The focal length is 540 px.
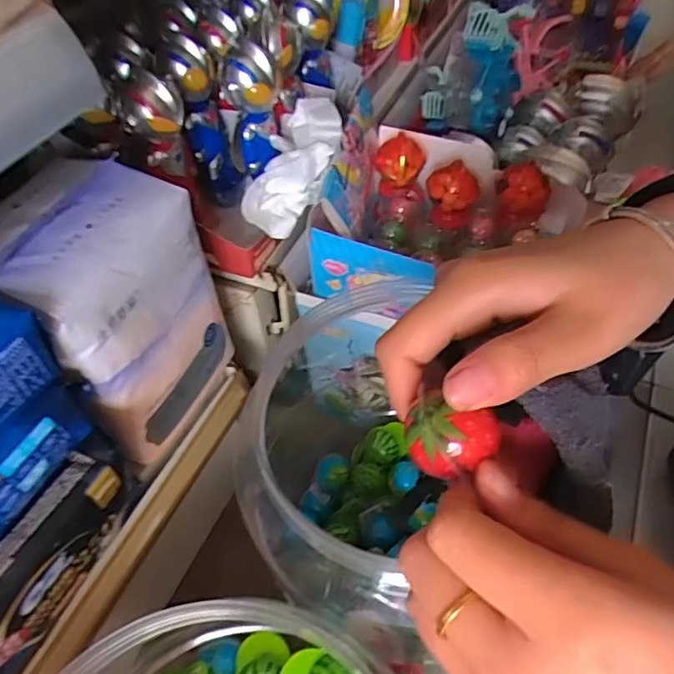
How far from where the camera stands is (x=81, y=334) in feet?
0.978

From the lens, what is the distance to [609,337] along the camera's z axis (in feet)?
0.606

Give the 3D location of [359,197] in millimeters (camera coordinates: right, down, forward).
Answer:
(18, -111, 430)

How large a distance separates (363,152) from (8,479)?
0.340 m

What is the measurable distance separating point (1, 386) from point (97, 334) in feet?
0.196

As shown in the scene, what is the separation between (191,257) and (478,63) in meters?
0.378

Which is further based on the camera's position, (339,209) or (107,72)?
(107,72)

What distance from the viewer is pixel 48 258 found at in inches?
11.97

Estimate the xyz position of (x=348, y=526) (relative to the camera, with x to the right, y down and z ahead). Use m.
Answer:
(0.010, 0.170, 0.486)

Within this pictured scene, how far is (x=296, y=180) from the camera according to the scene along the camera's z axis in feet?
1.407

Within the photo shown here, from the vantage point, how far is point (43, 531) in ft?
0.965

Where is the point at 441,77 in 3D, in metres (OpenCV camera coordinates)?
(0.123, -0.305, 0.640)

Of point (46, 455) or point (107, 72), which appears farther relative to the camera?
point (107, 72)

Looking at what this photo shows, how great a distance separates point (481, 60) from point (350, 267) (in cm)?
29.9

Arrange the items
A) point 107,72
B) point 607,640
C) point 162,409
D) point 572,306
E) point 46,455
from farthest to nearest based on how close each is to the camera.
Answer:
point 107,72
point 162,409
point 46,455
point 572,306
point 607,640

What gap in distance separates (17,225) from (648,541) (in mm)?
588

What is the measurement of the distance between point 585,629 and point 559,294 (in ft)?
0.330

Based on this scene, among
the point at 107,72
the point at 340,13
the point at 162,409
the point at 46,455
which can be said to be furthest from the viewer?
the point at 340,13

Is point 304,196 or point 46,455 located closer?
point 46,455

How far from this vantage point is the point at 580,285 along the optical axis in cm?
18.3

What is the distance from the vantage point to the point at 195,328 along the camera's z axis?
1.346 ft

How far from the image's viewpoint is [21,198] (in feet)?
1.130

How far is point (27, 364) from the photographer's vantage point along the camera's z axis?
0.270 meters
